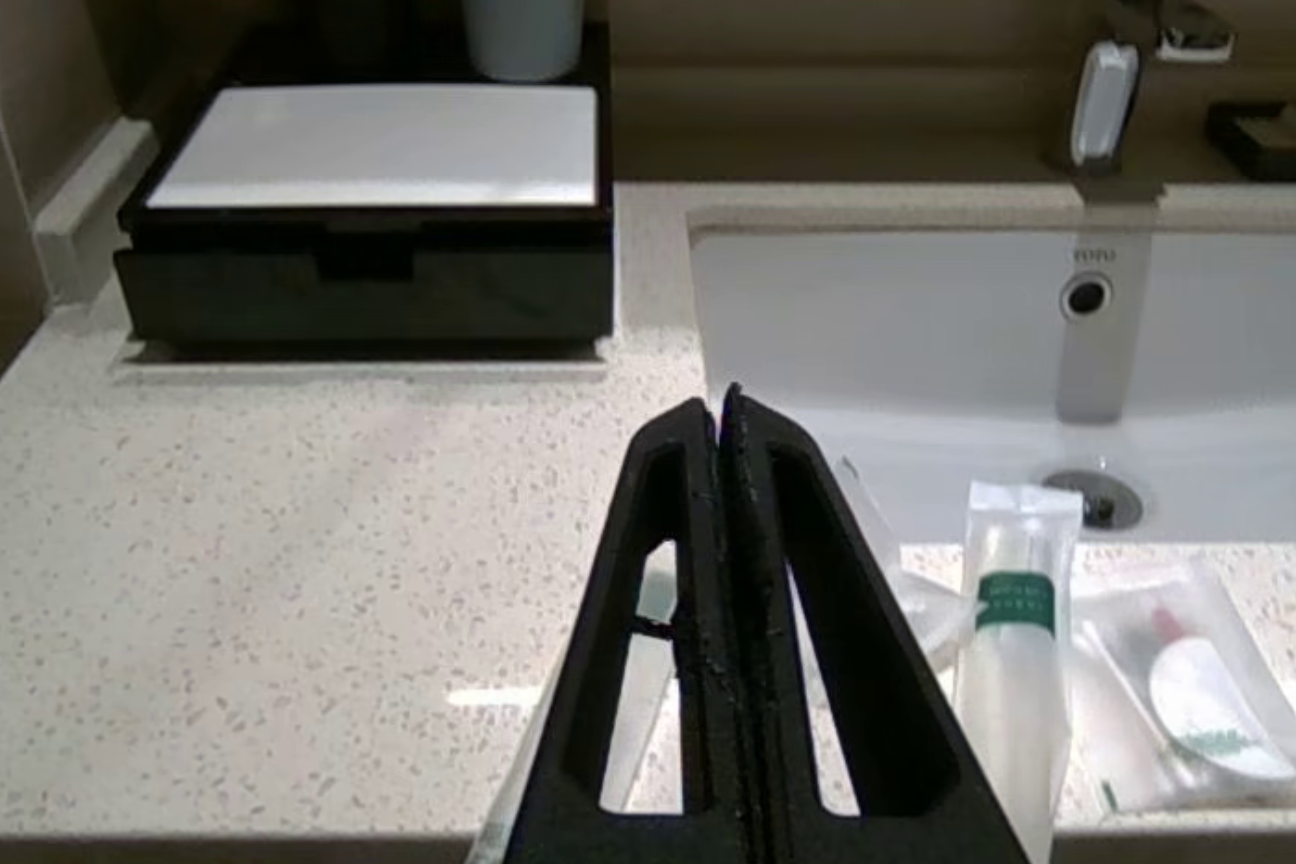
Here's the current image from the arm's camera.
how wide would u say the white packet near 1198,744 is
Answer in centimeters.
~6.4 centimeters
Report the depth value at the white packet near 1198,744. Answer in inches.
~14.6 inches
